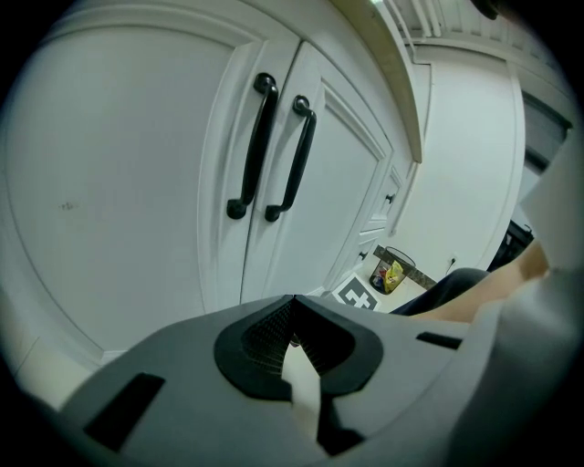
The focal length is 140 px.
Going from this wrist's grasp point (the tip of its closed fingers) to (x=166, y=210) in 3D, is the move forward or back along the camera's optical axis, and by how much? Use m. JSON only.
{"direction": "back", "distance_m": 0.028}

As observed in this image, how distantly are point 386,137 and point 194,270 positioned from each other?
14.82 inches

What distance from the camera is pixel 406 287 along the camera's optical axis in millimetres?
913

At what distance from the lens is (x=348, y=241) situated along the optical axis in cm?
31.6

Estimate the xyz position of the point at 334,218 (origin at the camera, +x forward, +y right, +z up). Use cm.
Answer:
(22.9, 7.2, 2.1)

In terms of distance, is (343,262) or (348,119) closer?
(348,119)

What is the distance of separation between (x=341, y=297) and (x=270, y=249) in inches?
4.09

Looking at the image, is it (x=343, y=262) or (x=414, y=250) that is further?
(x=414, y=250)

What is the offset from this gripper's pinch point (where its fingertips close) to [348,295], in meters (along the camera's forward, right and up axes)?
(0.045, 0.061, -0.028)

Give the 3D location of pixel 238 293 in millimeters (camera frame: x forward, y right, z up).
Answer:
(167, -71, -83)

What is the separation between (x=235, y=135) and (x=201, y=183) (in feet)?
0.147

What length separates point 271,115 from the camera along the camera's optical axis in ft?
0.241

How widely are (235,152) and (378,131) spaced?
242 mm

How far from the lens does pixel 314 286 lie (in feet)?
1.069

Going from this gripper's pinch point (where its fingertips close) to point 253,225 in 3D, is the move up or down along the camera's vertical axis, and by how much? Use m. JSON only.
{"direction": "up", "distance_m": 0.059}

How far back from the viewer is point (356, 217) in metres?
0.287

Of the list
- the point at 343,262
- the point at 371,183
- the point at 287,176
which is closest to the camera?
the point at 287,176

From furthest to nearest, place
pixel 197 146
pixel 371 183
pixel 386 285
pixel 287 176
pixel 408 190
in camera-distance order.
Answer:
pixel 408 190 > pixel 386 285 > pixel 371 183 > pixel 287 176 > pixel 197 146

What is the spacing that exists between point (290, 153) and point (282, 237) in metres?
0.094

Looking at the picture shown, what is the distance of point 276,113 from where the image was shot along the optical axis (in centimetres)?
9.3

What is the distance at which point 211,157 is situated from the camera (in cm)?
8.5

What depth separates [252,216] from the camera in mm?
128

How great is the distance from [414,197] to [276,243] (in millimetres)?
1507

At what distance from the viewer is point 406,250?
1126 mm

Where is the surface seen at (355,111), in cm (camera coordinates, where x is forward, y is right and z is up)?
(13.6, 8.2, 15.6)

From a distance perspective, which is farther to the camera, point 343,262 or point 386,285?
point 386,285

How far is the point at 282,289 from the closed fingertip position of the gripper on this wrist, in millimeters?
135
